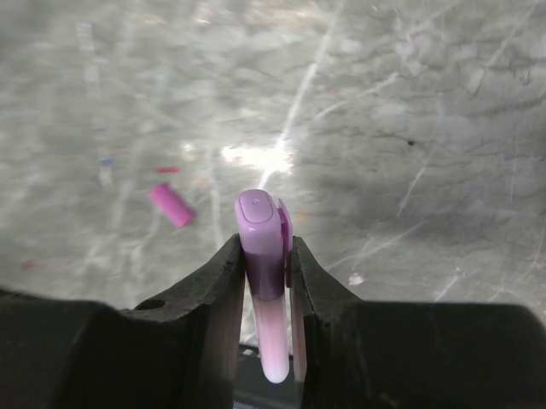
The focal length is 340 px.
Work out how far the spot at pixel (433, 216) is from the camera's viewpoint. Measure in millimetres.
Depth: 184 millimetres.

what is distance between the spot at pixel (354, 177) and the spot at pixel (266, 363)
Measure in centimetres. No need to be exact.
Best guess: 11 centimetres.

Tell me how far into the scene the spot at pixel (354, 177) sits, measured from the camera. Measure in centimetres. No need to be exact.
19 centimetres or so.

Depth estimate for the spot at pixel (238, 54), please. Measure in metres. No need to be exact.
The depth is 0.18 metres.

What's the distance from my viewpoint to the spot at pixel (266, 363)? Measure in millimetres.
Maybe 171 millimetres.

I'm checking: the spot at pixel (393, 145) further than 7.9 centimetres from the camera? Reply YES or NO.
YES

